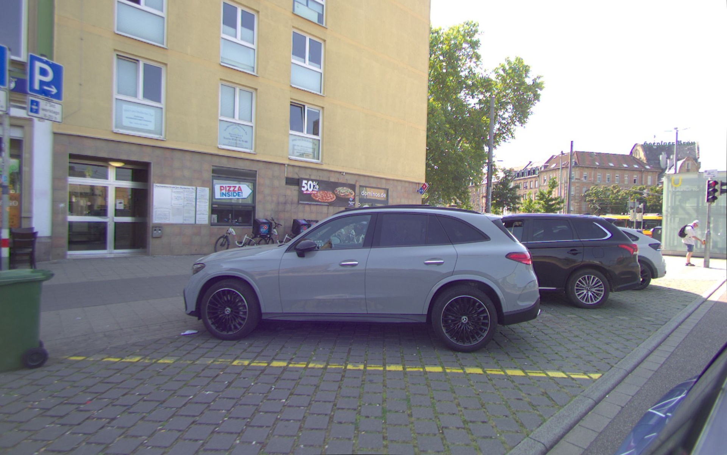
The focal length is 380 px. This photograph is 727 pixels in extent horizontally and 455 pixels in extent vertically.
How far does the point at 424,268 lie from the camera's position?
172 inches

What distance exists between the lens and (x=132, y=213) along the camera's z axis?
15.1 m

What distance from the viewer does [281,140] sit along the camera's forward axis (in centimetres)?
1429

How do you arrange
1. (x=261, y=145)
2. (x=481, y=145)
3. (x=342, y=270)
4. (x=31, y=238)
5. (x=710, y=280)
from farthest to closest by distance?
(x=481, y=145)
(x=261, y=145)
(x=710, y=280)
(x=31, y=238)
(x=342, y=270)

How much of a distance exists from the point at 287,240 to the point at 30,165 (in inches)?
351

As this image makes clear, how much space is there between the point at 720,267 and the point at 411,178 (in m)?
12.4

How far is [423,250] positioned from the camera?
4459mm

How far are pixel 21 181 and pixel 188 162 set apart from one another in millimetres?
4114

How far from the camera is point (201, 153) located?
12.4 m

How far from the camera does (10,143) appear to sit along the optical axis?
1016cm

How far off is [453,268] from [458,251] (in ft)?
0.70

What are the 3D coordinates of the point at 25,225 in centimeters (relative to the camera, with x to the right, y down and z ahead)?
(-854, 6, 964)

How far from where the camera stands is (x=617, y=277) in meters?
6.68

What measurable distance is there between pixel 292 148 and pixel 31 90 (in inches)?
427

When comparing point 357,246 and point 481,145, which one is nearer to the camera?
point 357,246

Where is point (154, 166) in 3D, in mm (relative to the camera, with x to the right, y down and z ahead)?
(-6228, -1670, 11488)

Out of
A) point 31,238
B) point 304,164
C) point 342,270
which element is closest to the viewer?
point 342,270

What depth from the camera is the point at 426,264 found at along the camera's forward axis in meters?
4.37

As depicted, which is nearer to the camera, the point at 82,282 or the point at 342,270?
the point at 342,270

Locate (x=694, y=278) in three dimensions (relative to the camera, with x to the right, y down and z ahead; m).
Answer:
(9.27, 1.48, 10.38)

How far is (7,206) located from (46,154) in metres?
1.53

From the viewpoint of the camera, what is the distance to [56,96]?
4.45m

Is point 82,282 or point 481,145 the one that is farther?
point 481,145
